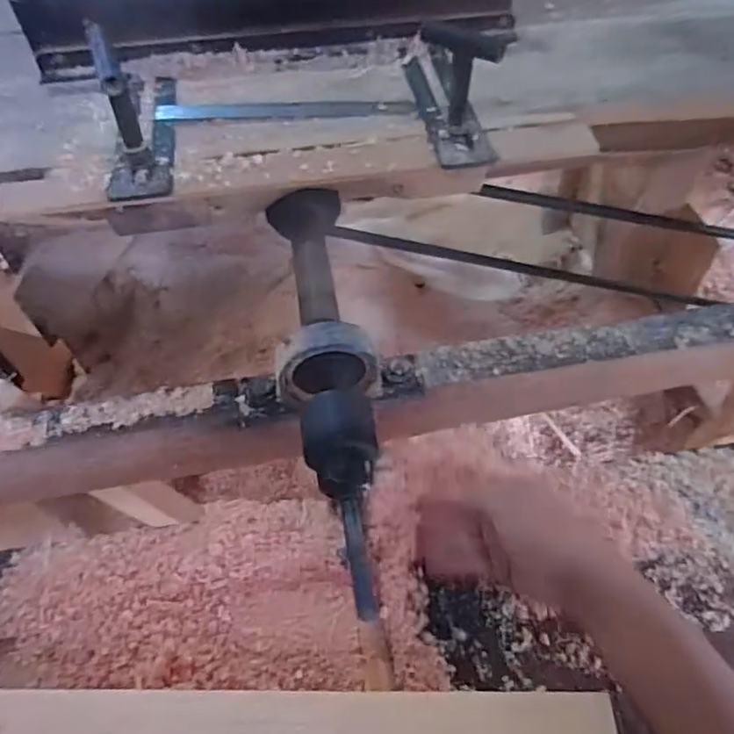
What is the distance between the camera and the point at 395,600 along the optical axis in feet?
1.47

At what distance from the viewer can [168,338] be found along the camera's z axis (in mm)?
997

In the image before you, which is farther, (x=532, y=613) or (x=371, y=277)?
(x=371, y=277)

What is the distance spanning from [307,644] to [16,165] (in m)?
0.56

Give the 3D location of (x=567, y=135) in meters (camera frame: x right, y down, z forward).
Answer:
(0.220, -0.253, 0.640)

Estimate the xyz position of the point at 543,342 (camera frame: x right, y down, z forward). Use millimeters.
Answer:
(179, -25, 594)

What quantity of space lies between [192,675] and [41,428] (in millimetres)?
270

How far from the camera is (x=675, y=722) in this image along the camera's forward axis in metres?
0.35

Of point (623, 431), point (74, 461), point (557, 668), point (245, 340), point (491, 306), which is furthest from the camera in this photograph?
point (491, 306)

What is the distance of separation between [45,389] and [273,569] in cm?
95.9

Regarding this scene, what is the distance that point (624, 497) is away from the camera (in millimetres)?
508

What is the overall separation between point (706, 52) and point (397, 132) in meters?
0.45

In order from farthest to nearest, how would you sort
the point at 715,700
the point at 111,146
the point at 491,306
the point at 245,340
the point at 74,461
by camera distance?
the point at 491,306 → the point at 245,340 → the point at 111,146 → the point at 74,461 → the point at 715,700

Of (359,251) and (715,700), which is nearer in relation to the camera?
(715,700)

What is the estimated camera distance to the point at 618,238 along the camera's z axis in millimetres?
1183

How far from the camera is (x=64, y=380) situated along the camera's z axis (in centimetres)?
125.6

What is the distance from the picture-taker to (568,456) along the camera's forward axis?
3.767 feet

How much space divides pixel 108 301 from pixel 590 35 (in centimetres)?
84.3

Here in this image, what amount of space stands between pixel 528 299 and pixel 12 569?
4.020 ft

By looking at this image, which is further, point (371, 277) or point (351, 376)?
point (371, 277)

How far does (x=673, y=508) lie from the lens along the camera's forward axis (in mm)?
502

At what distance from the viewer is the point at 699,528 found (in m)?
0.49

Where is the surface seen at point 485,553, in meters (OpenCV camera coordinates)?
(0.093, 0.147, 0.459)
